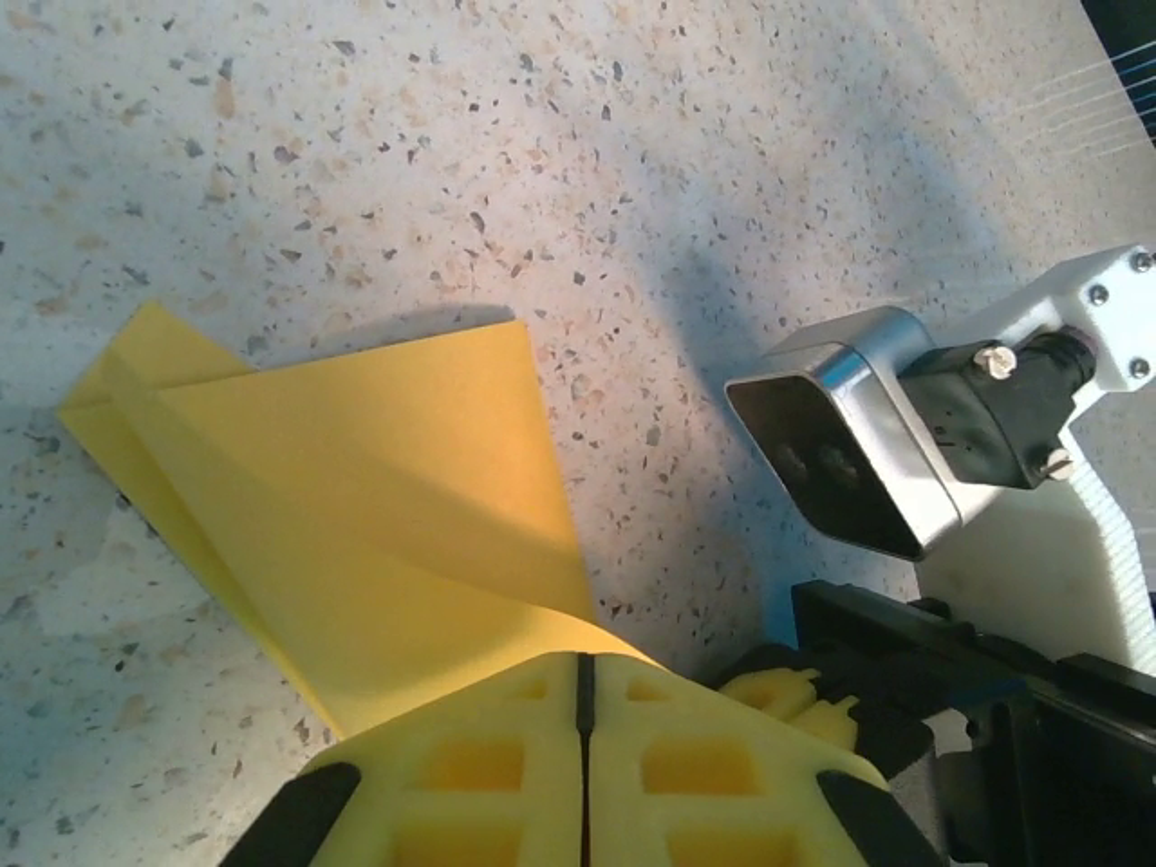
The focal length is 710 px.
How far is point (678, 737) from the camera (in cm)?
6.9
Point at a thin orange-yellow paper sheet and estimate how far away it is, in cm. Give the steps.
Pixel: (367, 501)
Endpoints: (180, 555), (546, 426)
Apparent span = sqrt((546 - 180)^2 + (555 - 426)^2) = 388 px
True span: about 6.7 cm
Distance = focal length * true span / apparent span = 710 * 6.7 / 388 = 12.3 cm
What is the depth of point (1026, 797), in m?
0.11
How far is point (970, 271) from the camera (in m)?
0.29
